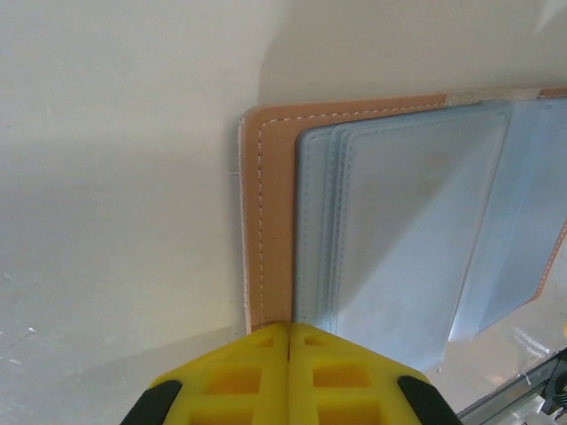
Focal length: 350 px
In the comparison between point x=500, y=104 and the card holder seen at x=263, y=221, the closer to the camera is the card holder seen at x=263, y=221.
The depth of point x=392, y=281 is 10.5 cm.
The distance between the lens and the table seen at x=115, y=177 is 6.4 cm.
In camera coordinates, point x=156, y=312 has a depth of 8.0 cm.
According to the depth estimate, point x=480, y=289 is 14.3 cm from the camera.
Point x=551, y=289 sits 20.0 cm from the camera.
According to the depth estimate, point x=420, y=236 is 10.3 cm from the camera.
